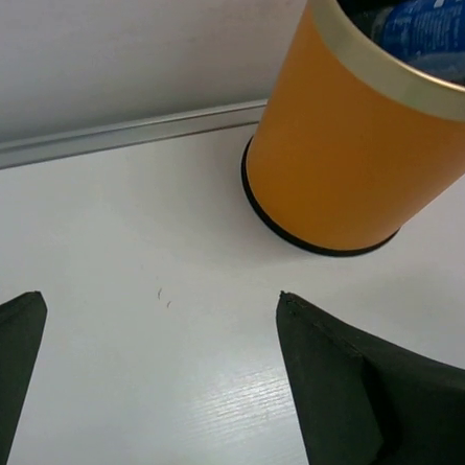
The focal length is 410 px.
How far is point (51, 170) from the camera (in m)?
0.54
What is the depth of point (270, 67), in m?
0.61
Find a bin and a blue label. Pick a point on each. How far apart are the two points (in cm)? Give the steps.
Bin: pixel (363, 136), depth ≈ 33.6 cm
Blue label: pixel (423, 26), depth ≈ 33.4 cm
Gap across the image ≈ 10.3 cm
Depth gap = 33.6 − 33.4 = 0.2 cm
Distance = √(gap across the image² + depth gap²) = √(10.3² + 0.2²) = 10.3 cm
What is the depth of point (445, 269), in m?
0.52
